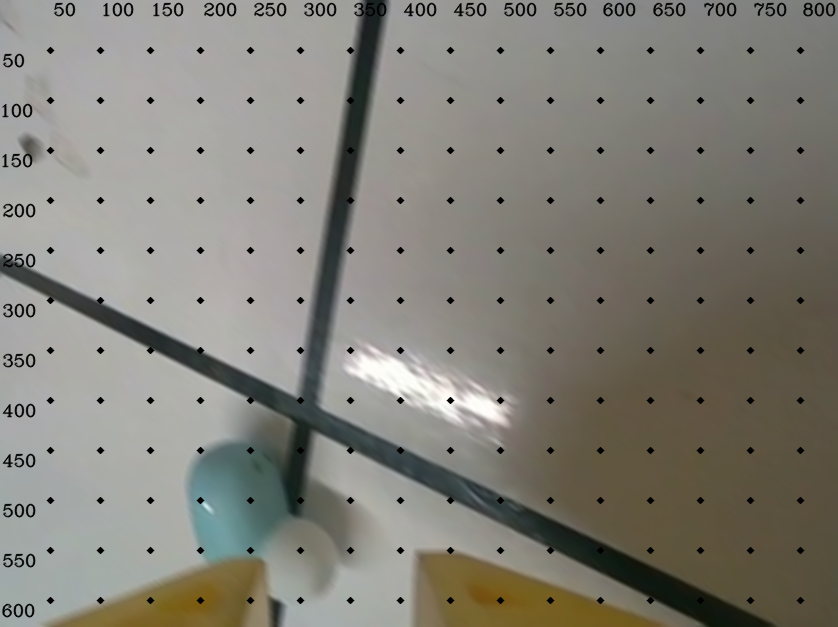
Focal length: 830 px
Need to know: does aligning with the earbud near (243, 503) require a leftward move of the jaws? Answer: Yep.
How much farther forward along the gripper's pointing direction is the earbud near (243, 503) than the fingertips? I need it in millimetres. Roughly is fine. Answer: Roughly 30mm.
